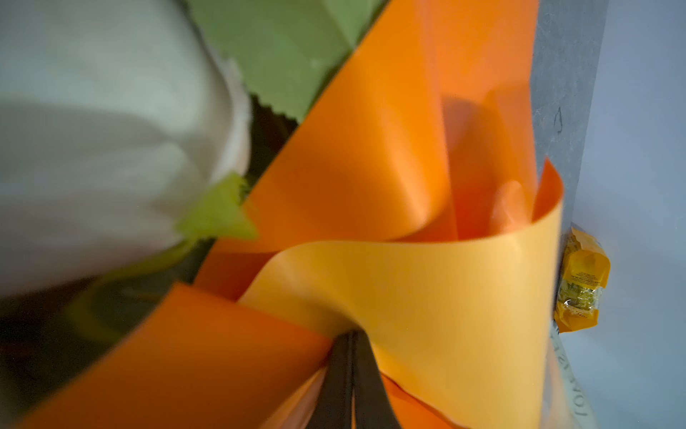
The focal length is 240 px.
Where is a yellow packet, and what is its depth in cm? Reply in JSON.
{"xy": [584, 274], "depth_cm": 47.1}
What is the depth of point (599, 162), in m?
0.527
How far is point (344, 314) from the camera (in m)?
0.091
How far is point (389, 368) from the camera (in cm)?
9.8
